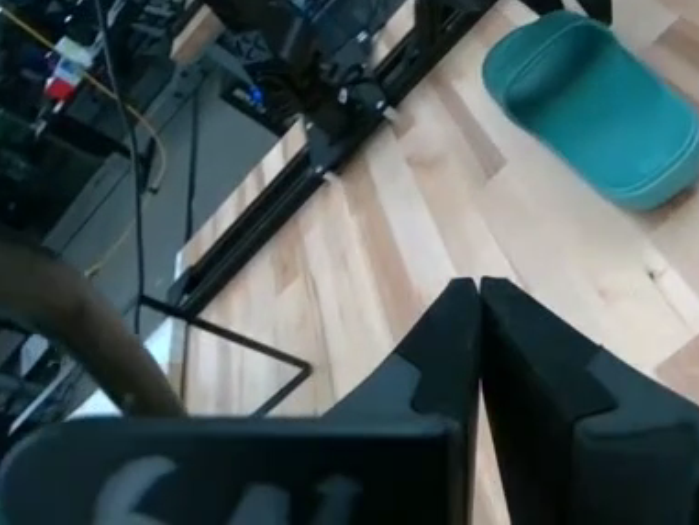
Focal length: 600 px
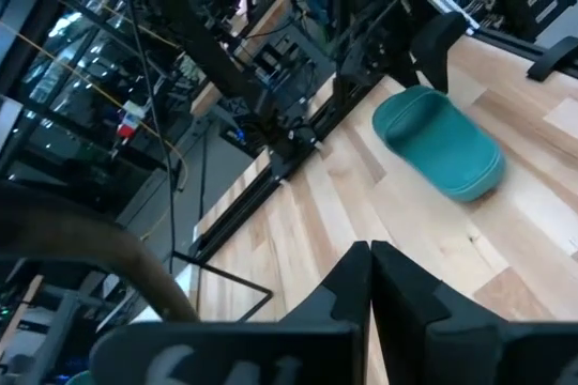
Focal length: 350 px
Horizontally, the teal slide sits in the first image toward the right.
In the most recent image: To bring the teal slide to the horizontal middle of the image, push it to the left.
